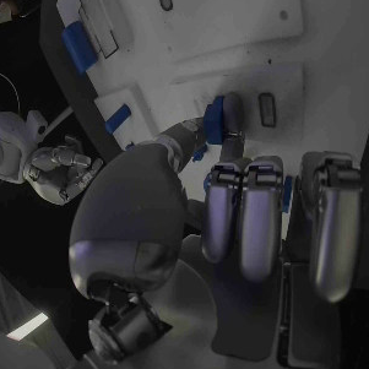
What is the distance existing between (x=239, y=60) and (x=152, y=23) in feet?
0.26

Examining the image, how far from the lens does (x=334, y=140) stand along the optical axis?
91 mm

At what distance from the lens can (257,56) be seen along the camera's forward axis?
91mm

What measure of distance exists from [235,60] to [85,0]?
0.17m

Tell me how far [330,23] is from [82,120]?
69.8 centimetres

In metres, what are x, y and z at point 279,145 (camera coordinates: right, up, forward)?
(0.081, 0.024, 0.127)

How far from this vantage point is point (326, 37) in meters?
0.06

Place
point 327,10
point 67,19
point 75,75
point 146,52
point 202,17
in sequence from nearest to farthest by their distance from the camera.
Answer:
point 327,10
point 202,17
point 146,52
point 67,19
point 75,75

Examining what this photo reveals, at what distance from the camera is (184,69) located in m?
0.14

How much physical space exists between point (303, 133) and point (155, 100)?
164 millimetres

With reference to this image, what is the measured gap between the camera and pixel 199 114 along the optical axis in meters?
0.15

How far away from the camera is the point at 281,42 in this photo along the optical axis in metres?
0.07

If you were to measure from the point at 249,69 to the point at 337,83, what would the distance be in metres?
0.06

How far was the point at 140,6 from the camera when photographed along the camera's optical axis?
4.45 inches

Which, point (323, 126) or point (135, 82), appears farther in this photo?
point (135, 82)

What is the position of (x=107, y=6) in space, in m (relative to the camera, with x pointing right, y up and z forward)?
(-0.081, 0.135, 0.116)

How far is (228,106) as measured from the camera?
11.1 cm

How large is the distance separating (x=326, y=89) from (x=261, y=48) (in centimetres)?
4.9

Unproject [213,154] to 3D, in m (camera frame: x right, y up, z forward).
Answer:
(0.034, 0.028, 0.191)

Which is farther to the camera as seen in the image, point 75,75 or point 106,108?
point 75,75

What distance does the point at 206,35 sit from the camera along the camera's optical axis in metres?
0.09

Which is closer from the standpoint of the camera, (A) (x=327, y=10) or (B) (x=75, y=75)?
(A) (x=327, y=10)

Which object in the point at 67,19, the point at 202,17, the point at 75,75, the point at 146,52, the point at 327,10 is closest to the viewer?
the point at 327,10
